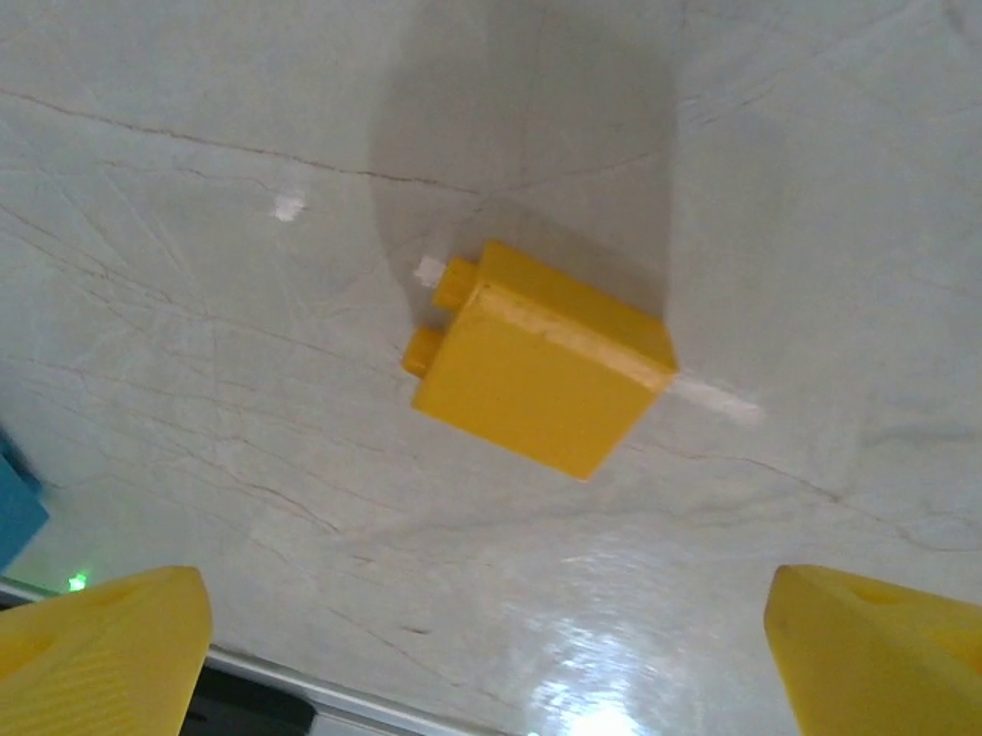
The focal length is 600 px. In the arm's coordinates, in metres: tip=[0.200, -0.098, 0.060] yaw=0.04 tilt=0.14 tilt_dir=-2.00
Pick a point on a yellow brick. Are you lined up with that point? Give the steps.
Yellow brick: at (540, 356)
Spot straight below the gripper: (495, 462)
Gap right in the picture ≈ 0.008 m
Gap up in the picture ≈ 0.026 m
Picture right, in the arm's axes = (cos(yaw), sin(yaw)) = (cos(0.04), sin(0.04)) = (0.999, 0.040)
Picture up, in the arm's axes = (-sin(yaw), cos(yaw)) = (-0.040, 0.999)
Move = gap right × picture right + gap up × picture up = 0.008 × (0.999, 0.040) + 0.026 × (-0.040, 0.999) = (0.007, 0.026) m
New position = tip + move = (0.200, -0.098) + (0.007, 0.026) = (0.207, -0.072) m
Distance to move = √(0.007² + 0.026²) = 0.027 m
Lined up (within 0.02 m)? 0.027 ≥ 0.02, so no
